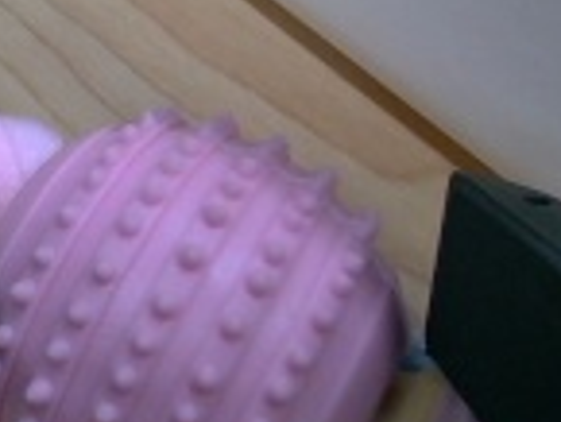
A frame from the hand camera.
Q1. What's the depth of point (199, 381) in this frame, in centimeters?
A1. The camera is 8 cm from point (199, 381).

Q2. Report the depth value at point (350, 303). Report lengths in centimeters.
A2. Its depth is about 9 cm.

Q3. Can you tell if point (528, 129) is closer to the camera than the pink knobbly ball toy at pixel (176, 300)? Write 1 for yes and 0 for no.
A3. 0

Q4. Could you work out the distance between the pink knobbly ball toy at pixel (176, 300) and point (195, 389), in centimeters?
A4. About 1 cm apart.

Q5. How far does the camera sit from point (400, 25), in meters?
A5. Looks like 0.15 m.

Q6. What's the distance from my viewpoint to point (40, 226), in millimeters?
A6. Roughly 89 mm.

